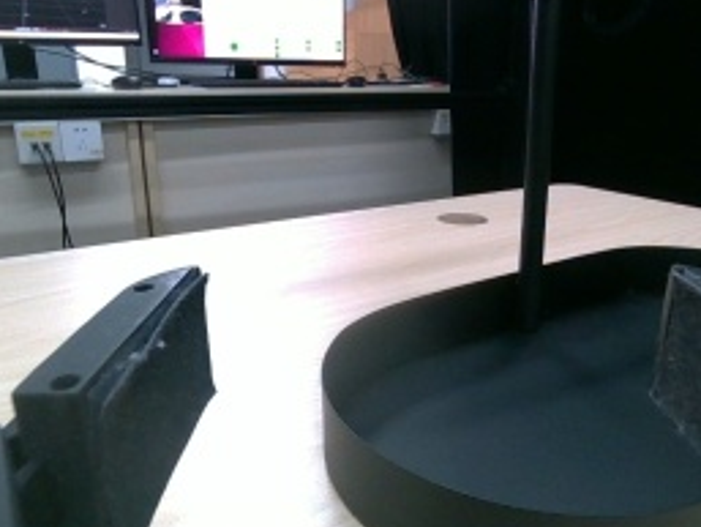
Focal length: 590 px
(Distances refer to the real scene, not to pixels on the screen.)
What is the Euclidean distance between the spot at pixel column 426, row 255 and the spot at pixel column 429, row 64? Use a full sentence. The actual distance between the spot at pixel column 426, row 255 and the spot at pixel column 429, row 64 is close to 4.8 feet.
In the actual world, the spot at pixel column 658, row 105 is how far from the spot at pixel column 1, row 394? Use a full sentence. Measured in 3D, the distance from the spot at pixel column 658, row 105 to the spot at pixel column 1, row 394 is 4.0 feet.
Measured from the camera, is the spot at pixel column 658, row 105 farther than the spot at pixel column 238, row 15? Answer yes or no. No.
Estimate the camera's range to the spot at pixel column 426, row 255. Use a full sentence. From the viewpoint of this photo, the spot at pixel column 426, row 255 is 1.5 feet away.
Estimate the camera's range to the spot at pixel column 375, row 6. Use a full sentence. From where the picture was taken, the spot at pixel column 375, row 6 is about 6.1 feet away.
